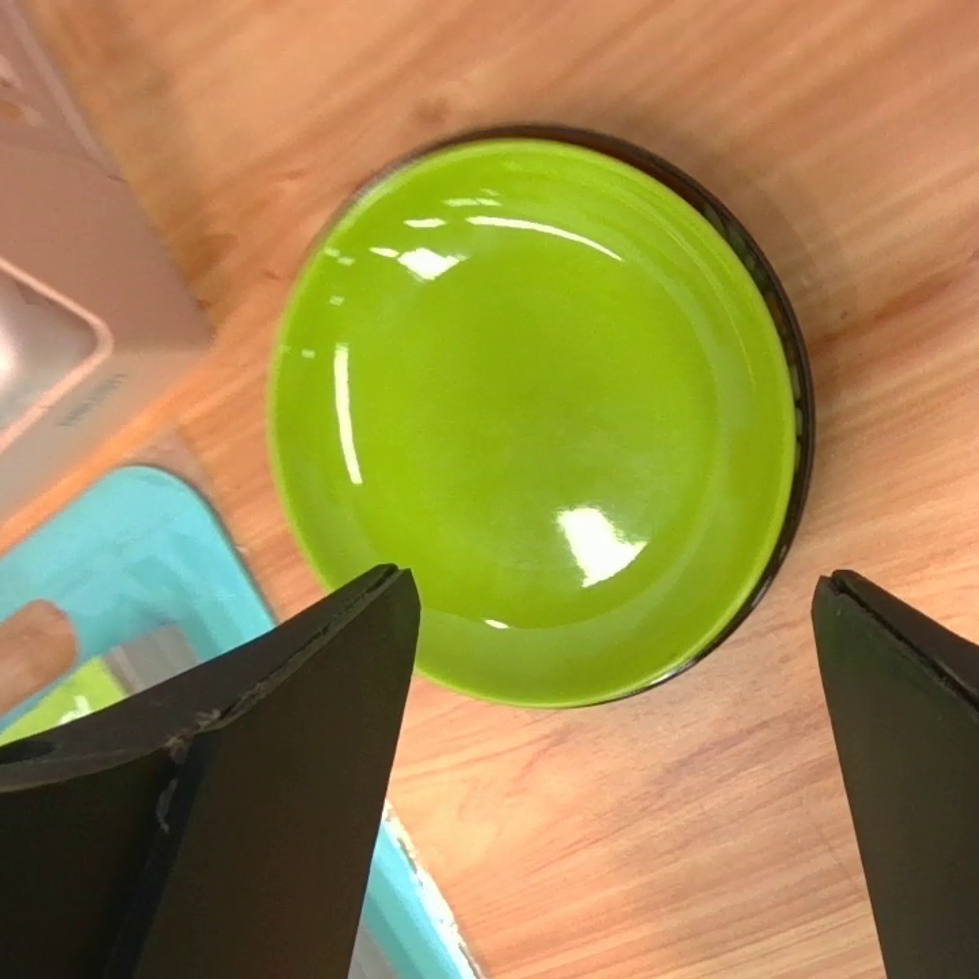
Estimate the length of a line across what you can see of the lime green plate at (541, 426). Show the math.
Actual size ≈ 14.8 cm
Edges: (335, 222), (752, 604)
Size in pixels = √((752 − 335)² + (604 − 222)²) = 566 px
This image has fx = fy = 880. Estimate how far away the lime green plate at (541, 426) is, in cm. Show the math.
Distance = focal length × actual size ÷ size in pixels = 880 × 14.8 ÷ 566 = 23.0 cm
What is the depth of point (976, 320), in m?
0.217
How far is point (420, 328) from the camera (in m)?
0.248
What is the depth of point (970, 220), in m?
0.214
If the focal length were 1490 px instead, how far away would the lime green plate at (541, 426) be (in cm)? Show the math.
Distance = focal length × actual size ÷ size in pixels = 1490 × 14.8 ÷ 566 = 39.0 cm
